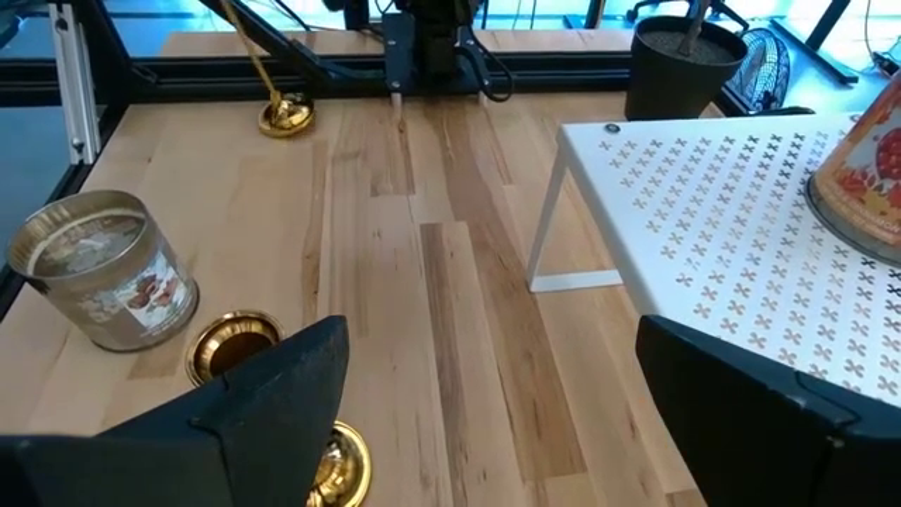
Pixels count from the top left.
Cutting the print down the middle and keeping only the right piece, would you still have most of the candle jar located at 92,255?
no

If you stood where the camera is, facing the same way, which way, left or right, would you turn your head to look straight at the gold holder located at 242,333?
left

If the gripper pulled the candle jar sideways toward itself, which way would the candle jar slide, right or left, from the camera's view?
right

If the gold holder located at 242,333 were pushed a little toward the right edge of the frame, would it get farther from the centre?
no

